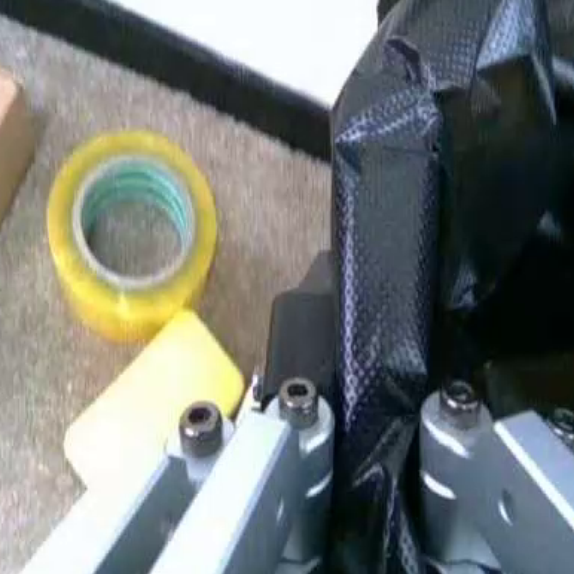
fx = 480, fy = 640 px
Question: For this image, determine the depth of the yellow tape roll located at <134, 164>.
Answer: It's 0.376 meters away.

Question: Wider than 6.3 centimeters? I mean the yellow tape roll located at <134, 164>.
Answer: yes

